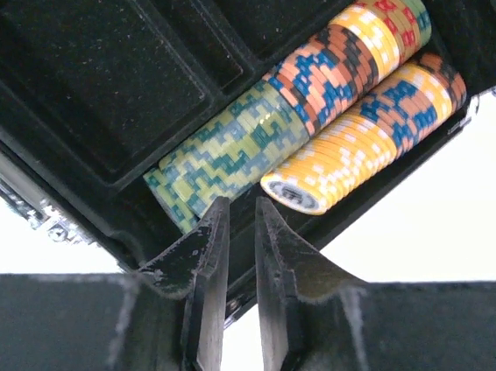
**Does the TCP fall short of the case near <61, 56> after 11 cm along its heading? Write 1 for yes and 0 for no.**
0

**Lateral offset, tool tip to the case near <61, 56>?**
left: 9 cm

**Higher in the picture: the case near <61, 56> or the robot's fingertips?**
the case near <61, 56>

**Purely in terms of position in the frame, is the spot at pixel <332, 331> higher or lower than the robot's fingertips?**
lower

